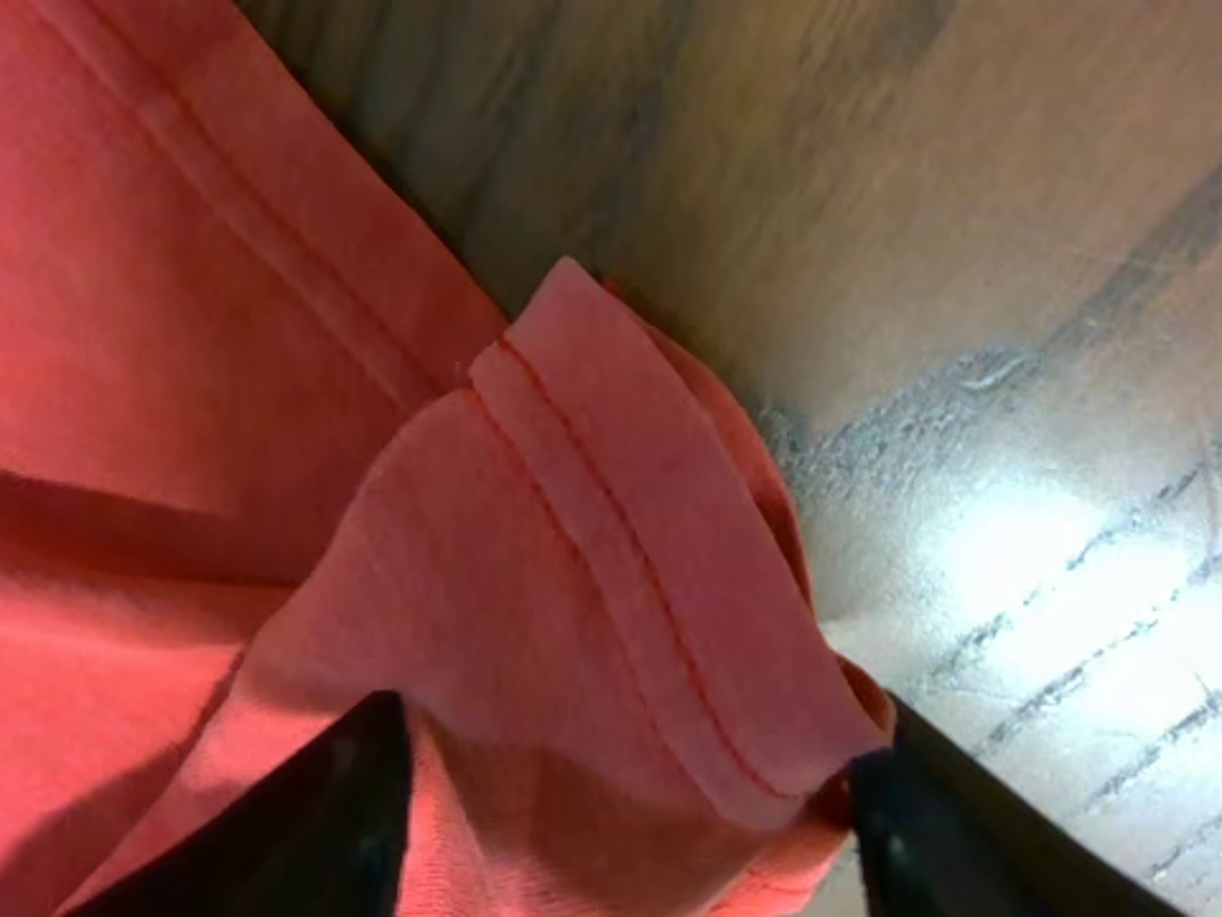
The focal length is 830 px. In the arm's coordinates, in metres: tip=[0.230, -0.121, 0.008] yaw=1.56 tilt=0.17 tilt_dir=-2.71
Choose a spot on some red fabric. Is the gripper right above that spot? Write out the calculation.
Red fabric: at (225, 495)
Where the gripper would land: (627, 758)
Error right in the image ≈ -0.058 m
Error up in the image ≈ 0.021 m
Image right, in the arm's axes = (cos(yaw), sin(yaw)) = (cos(1.56), sin(1.56)) = (0.011, 1.000)
Image up, in the arm's axes = (-sin(yaw), cos(yaw)) = (-1.000, 0.011)
Move = error right · image right + error up · image up = -0.058 · (0.011, 1.000) + 0.021 · (-1.000, 0.011) = (-0.022, -0.058) m
New position = tip + move = (0.230, -0.121) + (-0.022, -0.058) = (0.208, -0.179) m
Distance to move = √((-0.022)² + (-0.058)²) = 0.062 m
Lined up (within 0.02 m)? 0.062 ≥ 0.02, so no
